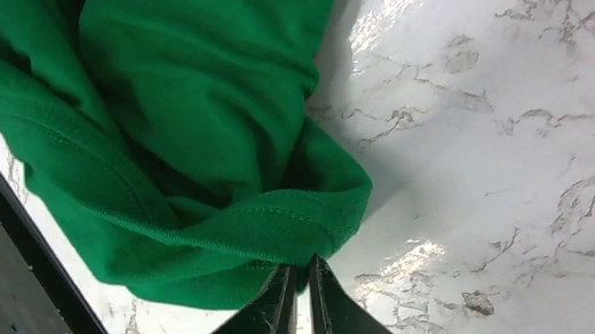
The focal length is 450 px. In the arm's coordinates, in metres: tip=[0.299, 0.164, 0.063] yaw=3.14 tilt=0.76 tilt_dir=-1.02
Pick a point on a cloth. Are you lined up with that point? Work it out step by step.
Cloth: pixel (140, 63)
Spot straight below the gripper: (359, 229)
Offset right in the picture ≈ -0.073 m
Offset up in the picture ≈ 0.070 m
Picture right, in the arm's axes = (cos(yaw), sin(yaw)) = (cos(3.14), sin(3.14)) = (-1.000, 0.002)
Picture up, in the arm's axes = (-sin(yaw), cos(yaw)) = (-0.002, -1.000)
Move = offset right * picture right + offset up * picture up = -0.073 * (-1.000, 0.002) + 0.070 * (-0.002, -1.000) = (0.073, -0.070) m
Target = tip + move = (0.299, 0.164) + (0.073, -0.070) = (0.372, 0.094) m
Length of the move = sqrt(0.073^2 + (-0.070)^2) = 0.101 m
Lined up (within 0.02 m)? 0.101 >= 0.02, so no
